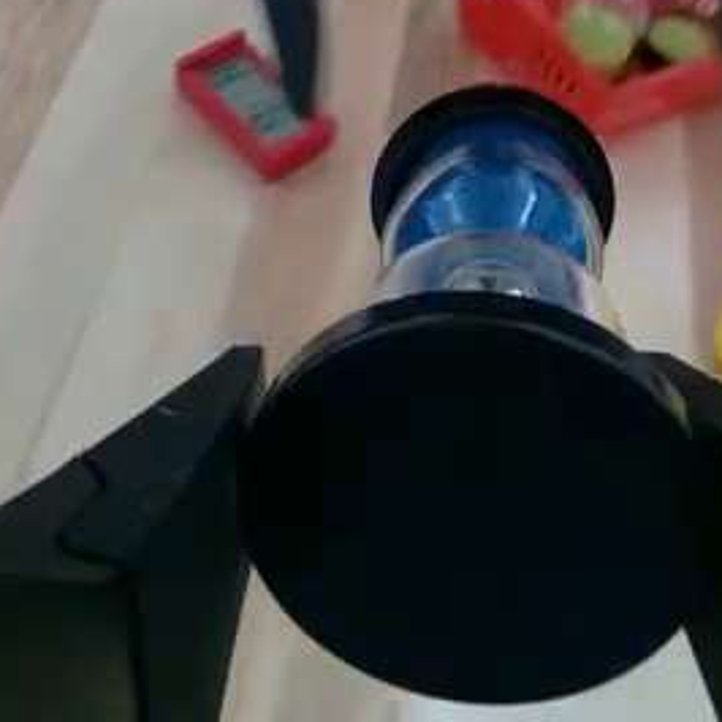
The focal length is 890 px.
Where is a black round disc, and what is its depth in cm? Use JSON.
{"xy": [470, 492], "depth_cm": 8.2}
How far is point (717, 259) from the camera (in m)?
0.359
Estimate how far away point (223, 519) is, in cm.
8.3
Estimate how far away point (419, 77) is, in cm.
38.8
